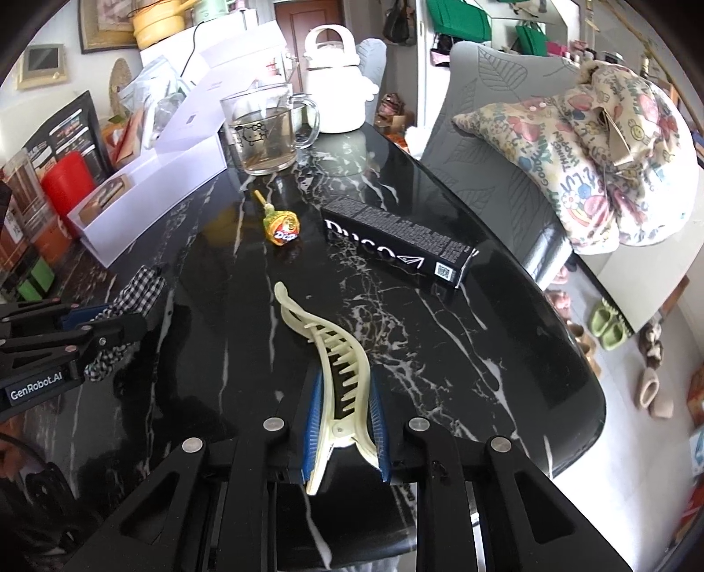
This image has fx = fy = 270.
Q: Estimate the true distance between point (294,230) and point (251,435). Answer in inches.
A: ~6.4 in
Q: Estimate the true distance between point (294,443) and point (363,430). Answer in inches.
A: ~1.4 in
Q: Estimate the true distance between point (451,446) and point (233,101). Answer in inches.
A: ~13.2 in
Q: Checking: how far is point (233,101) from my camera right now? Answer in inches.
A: ~8.6 in
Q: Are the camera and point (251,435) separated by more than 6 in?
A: no
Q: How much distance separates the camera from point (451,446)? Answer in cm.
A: ~6.5 cm
